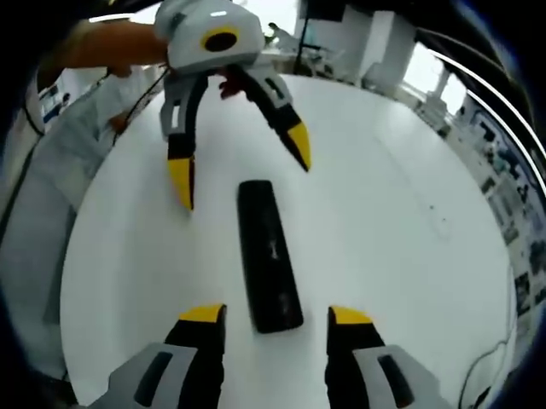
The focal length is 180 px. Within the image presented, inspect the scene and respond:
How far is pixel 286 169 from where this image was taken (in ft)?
0.76

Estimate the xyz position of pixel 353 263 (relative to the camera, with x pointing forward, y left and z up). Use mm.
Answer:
(169, -82, -47)

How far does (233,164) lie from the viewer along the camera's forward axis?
9.02 inches

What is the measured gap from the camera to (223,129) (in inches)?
10.92

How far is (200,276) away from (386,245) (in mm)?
204

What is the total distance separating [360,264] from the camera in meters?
0.17

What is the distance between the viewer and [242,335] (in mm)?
125

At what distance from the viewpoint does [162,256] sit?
153 millimetres

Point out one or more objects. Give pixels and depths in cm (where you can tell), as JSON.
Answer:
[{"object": "table", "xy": [409, 221], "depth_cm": 20.7}, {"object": "remote", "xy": [267, 254], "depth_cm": 15.5}, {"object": "cable", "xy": [472, 368]}]

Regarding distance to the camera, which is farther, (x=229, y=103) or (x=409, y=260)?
(x=229, y=103)

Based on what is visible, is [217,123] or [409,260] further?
[217,123]

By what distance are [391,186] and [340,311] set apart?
0.24 m

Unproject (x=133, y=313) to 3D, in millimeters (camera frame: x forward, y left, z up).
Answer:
(116, 135, -93)

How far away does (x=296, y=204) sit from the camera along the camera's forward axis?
7.95 inches

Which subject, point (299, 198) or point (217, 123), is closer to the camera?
point (299, 198)

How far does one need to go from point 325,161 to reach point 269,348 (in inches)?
9.64

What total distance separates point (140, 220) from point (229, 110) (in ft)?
0.93

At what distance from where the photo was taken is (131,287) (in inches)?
5.11
